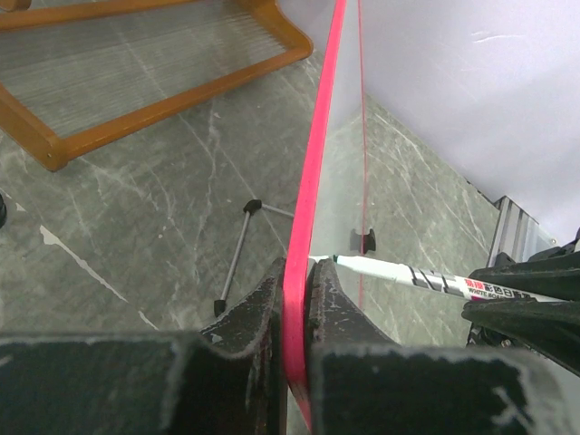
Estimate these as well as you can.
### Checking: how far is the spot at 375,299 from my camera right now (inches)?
Approximately 18.6 in.

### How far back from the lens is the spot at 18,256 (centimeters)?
Approximately 33.3 cm.

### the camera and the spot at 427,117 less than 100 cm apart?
Yep

